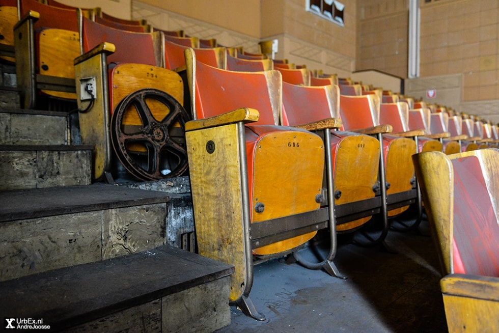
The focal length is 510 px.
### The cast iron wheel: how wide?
Approx. 0.36 m

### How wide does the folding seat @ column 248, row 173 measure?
Approx. 0.45 m

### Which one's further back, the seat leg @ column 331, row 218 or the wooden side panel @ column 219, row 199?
The seat leg

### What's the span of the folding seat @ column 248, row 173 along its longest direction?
Approx. 0.84 m

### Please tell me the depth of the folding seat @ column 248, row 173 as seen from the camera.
Approx. 1.64 m

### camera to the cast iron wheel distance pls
Approx. 2.00 m

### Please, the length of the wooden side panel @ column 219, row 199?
Approx. 0.57 m

